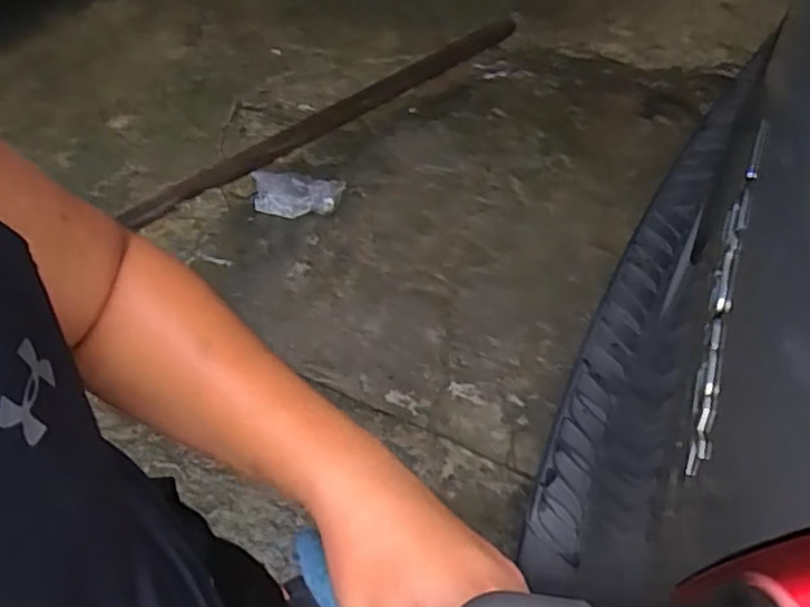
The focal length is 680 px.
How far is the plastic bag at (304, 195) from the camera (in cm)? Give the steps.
Edge pixels: (253, 179), (346, 185)
Physical span ≈ 24.1 cm
Apparent span = √((346 − 253)² + (185 − 179)²) = 93 px
Depth = focal length × physical span ÷ apparent span = 680 × 24.1 ÷ 93 = 176.2 cm
